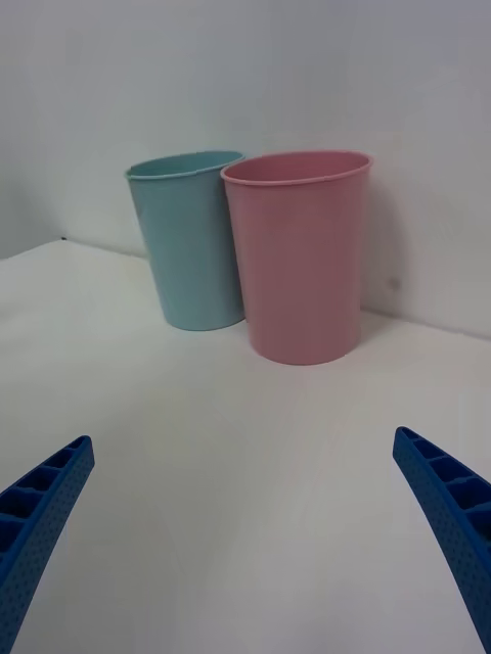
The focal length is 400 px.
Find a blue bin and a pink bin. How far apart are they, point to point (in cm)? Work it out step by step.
Blue bin: at (183, 215), depth ≈ 49.0 cm
Pink bin: at (297, 237), depth ≈ 40.6 cm
Offset across the image ≈ 13.5 cm
Depth offset = 49.0 − 40.6 = 8.4 cm
Straight-line distance = √(offset across the image² + depth offset²) = √(13.5² + 8.4²) = 15.9 cm
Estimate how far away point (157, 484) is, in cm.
36.7
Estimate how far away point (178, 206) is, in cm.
48.4
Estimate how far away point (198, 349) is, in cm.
54.5
